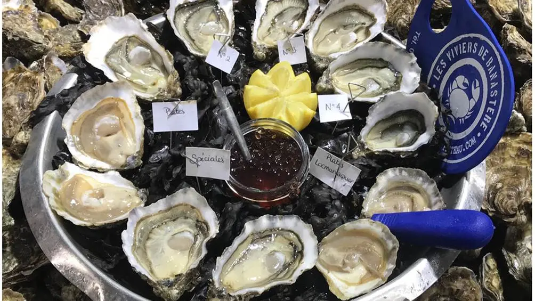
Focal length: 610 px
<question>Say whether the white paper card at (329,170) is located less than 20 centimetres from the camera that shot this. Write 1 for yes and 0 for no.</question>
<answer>0</answer>
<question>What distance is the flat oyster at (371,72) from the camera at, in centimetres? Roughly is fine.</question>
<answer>Approx. 54 centimetres</answer>
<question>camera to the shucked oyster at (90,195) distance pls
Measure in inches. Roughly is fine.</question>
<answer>Approx. 18 inches</answer>
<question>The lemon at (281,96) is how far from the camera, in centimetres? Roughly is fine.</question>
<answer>Approx. 50 centimetres</answer>
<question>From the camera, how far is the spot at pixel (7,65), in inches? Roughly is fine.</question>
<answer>Approx. 23 inches</answer>
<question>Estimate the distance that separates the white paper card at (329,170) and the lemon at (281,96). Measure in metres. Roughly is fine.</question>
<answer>Approx. 0.08 metres</answer>
